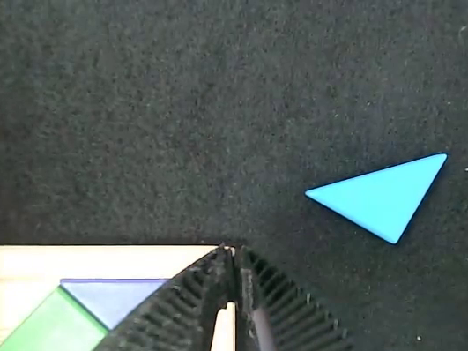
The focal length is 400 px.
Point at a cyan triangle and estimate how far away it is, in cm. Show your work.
Position in the image: (381, 197)
Endpoints: (375, 171), (395, 243)
Size in pixels = √((395 - 375)² + (243 - 171)²) = 75 px
Physical size ≈ 2.6 cm
Distance from the camera = focal length × physical size / size in pixels = 400 × 2.6 / 75 = 13.9 cm
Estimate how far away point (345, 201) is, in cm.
13.8
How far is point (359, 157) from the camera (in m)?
0.14
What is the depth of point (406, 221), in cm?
13.6
